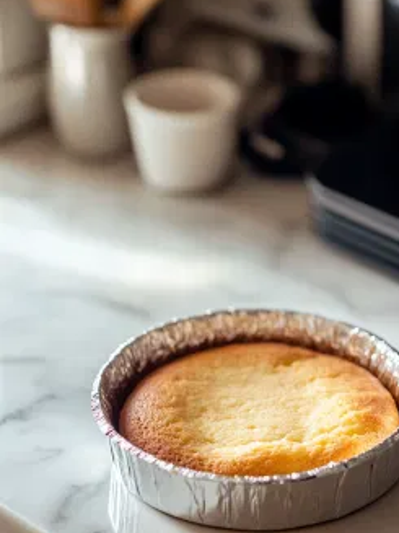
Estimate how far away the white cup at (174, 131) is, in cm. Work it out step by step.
Opposite edges: (181, 69), (181, 194)
True span: about 10.1 cm
Span in the image = 194 - 69 = 125 px
Focal length: about 1910 px
Depth = focal length * true span / span in the image = 1910 * 10.1 / 125 = 154.3 cm
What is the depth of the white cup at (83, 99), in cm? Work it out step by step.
Opposite edges: (89, 28), (88, 157)
True span: about 10.7 cm
Span in the image = sqrt((89 - 88)^2 + (157 - 28)^2) = 129 px
Depth = focal length * true span / span in the image = 1910 * 10.7 / 129 = 158.4 cm
